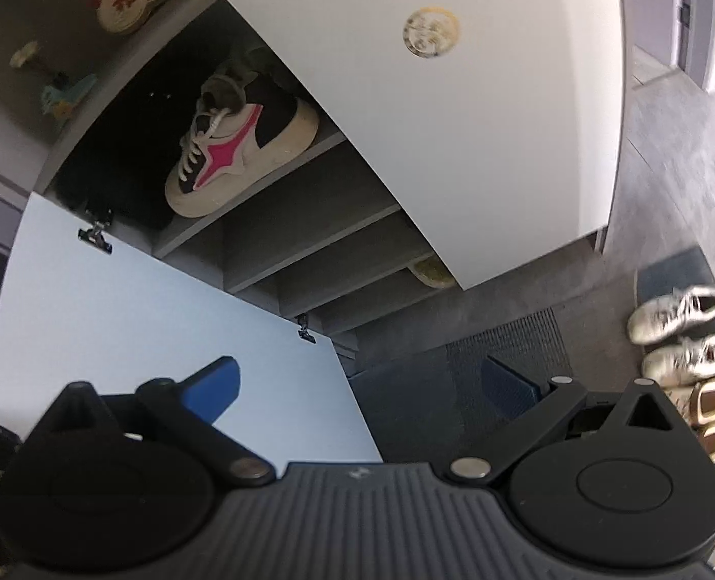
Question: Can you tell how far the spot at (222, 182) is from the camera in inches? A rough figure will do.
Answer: 18 inches.

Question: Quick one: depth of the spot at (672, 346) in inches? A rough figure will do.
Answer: 27 inches.

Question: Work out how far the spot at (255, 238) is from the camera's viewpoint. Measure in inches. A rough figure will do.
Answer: 27 inches.

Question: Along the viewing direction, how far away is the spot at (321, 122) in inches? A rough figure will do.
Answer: 18 inches.

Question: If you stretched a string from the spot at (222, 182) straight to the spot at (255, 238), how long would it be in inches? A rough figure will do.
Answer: 9 inches.

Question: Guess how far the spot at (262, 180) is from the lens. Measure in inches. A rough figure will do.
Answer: 19 inches.

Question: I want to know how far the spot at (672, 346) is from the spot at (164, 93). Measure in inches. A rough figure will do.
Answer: 47 inches.

